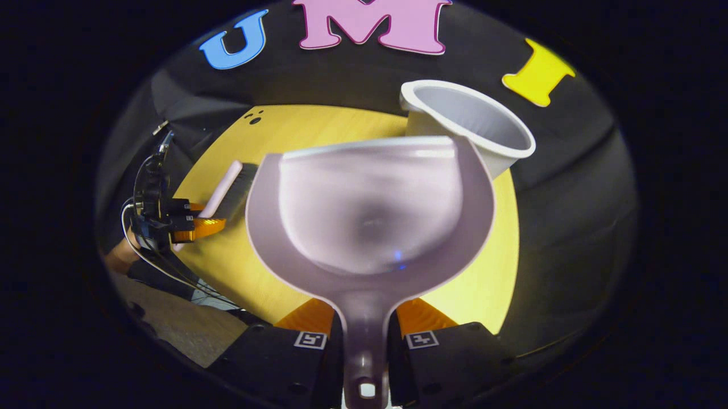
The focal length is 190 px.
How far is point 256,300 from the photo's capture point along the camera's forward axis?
0.828 ft

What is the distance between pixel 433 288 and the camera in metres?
0.11

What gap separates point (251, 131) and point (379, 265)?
685mm

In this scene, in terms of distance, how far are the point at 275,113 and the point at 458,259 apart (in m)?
0.77

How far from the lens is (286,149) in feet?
1.51

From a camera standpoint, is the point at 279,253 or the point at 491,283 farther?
the point at 491,283

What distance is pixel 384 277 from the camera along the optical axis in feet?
0.47

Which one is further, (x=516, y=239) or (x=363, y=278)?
(x=516, y=239)

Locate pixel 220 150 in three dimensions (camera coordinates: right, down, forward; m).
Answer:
(-0.541, -0.250, 0.485)

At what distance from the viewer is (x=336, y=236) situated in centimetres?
16.3

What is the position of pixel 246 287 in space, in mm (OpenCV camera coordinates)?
(-228, 172, 264)

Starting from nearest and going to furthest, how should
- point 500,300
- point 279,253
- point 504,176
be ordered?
point 279,253
point 500,300
point 504,176

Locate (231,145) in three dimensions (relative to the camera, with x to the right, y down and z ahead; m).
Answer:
(-0.489, -0.265, 0.492)

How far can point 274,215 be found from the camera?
6.34 inches

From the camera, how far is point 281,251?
14.1 cm

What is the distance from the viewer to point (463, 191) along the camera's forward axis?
0.499 feet

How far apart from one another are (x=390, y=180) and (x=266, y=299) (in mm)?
308

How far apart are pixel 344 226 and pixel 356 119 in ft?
1.55

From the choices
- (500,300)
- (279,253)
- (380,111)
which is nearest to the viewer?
(279,253)

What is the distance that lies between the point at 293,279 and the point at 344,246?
58 millimetres

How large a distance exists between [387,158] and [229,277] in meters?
0.38

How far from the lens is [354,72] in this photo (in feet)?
1.25

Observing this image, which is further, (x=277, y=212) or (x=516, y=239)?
(x=516, y=239)
